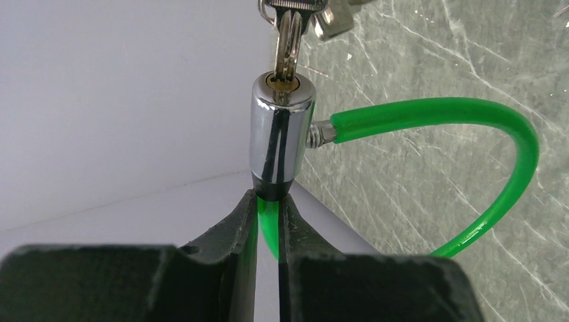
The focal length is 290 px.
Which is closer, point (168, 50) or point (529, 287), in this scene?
point (529, 287)

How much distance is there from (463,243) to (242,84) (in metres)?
0.619

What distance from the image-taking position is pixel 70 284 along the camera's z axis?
0.105ft

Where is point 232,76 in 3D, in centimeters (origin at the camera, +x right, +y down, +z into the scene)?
(-12.5, -21.2, 70.7)

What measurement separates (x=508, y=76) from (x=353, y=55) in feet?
0.791

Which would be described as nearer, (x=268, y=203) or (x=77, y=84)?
(x=268, y=203)

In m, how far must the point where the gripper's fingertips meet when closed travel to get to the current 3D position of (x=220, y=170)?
0.685

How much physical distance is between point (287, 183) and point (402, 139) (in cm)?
38.8

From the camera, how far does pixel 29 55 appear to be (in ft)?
1.621

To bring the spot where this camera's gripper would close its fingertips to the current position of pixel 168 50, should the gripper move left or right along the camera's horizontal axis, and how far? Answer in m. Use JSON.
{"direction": "left", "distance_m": 0.237}

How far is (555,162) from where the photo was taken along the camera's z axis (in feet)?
1.002

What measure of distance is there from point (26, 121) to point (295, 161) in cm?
64.6

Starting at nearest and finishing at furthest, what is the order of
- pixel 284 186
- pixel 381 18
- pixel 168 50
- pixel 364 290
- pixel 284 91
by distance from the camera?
pixel 364 290 → pixel 284 91 → pixel 284 186 → pixel 381 18 → pixel 168 50

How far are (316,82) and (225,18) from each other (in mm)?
250

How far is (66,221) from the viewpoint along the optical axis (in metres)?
0.624

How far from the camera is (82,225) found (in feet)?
2.019

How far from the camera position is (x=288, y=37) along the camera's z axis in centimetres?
8.7

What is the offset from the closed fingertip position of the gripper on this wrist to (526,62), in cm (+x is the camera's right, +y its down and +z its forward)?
(26.6, -12.6, 15.8)

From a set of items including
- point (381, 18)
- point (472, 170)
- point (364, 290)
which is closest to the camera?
point (364, 290)

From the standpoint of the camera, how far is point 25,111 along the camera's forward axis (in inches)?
20.70

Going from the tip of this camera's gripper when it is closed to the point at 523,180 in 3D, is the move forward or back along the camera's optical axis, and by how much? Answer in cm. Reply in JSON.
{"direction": "forward", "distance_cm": 2.7}

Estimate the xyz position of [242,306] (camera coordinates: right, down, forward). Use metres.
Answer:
(-0.012, 0.043, 0.086)

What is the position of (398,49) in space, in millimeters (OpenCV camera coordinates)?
(171, -170, 431)

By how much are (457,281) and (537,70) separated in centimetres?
38.1

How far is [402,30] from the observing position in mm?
418

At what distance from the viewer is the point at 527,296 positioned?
354mm
